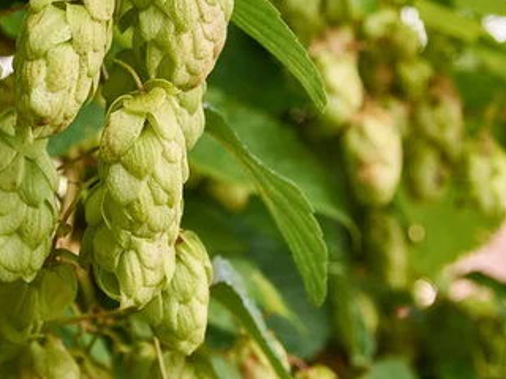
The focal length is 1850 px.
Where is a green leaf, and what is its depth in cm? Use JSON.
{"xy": [282, 210], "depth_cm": 52.1}
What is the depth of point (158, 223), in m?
0.435
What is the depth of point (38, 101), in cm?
42.5
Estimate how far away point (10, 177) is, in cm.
45.3
